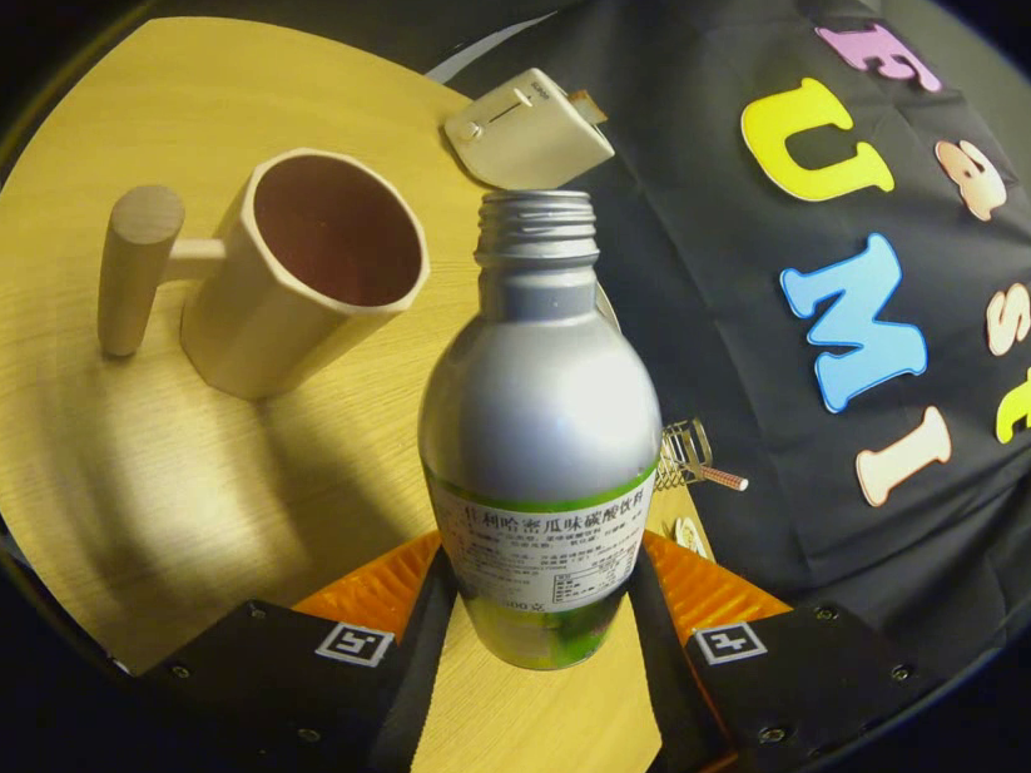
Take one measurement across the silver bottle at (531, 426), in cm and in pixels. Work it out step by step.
Real span ≈ 5.5 cm
Endpoints: (422, 408), (657, 447)
Span in the image = √((657 - 422)² + (447 - 408)²) = 238 px
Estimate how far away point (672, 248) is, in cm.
71.3
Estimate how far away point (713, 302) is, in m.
0.710
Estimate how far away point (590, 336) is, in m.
0.088
